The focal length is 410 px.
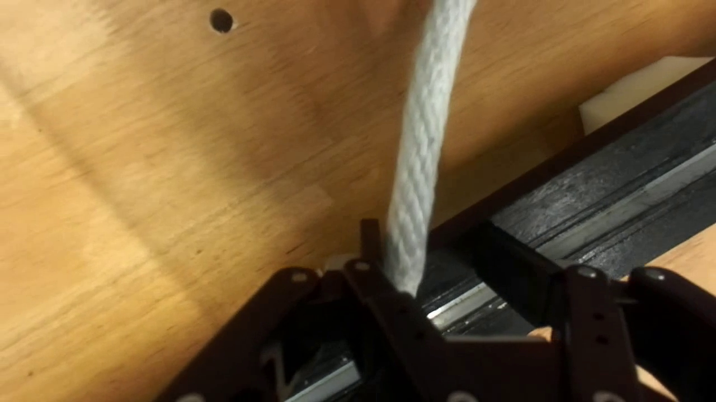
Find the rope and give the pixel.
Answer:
(419, 156)

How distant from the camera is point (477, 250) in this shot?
158mm

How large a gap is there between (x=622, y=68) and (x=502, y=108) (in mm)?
64

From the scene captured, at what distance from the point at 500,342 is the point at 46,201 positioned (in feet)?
0.659

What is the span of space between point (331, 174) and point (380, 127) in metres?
0.033

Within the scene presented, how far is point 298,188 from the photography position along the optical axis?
203 millimetres

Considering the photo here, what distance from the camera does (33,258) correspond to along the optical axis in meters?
0.195

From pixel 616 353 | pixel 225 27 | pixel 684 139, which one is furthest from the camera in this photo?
pixel 225 27

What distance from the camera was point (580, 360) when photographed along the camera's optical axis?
7.8 cm

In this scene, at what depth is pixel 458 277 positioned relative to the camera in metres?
0.161

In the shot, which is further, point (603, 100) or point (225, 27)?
point (603, 100)

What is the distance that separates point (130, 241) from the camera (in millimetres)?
199

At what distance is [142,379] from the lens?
0.224m

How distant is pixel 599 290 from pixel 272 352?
8.4cm

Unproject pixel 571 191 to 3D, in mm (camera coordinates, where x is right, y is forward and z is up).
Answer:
(80, 155, 4)

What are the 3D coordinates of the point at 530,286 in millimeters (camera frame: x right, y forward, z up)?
(48, 116, -24)

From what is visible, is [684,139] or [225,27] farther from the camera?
[225,27]

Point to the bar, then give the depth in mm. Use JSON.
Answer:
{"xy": [609, 190], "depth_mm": 158}

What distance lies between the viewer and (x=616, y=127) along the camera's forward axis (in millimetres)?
156
